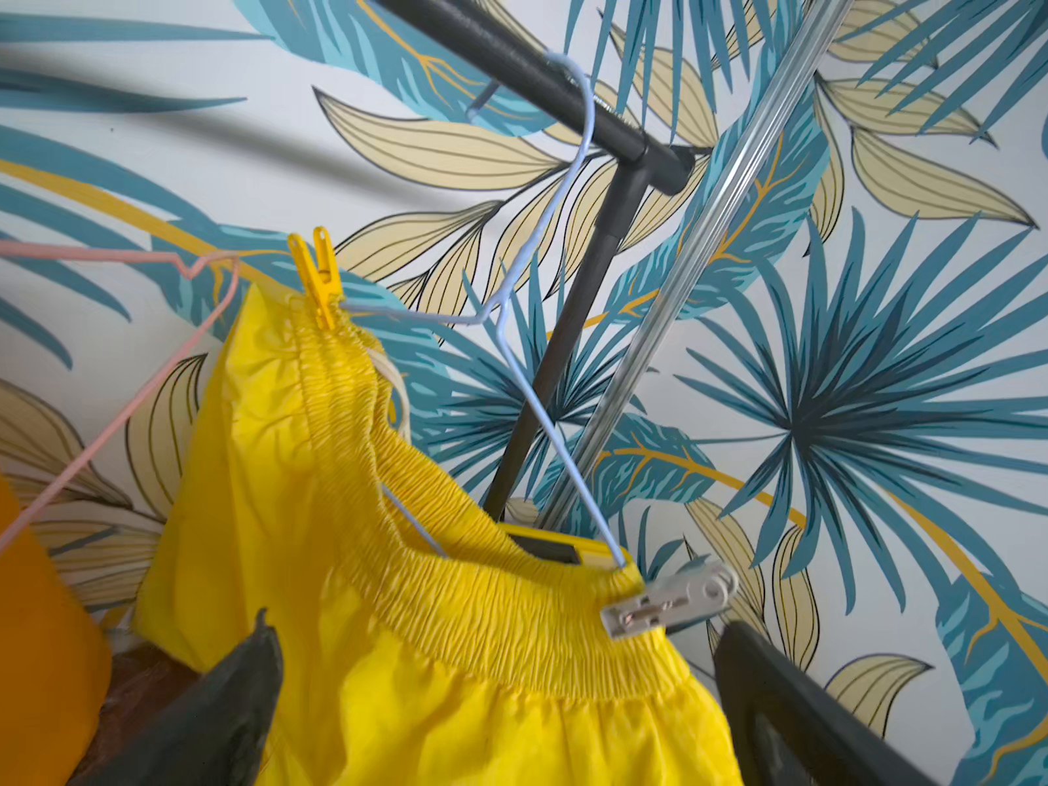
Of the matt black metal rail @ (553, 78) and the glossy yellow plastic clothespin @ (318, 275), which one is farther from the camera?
glossy yellow plastic clothespin
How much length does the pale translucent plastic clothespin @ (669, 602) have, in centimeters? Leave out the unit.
5.8
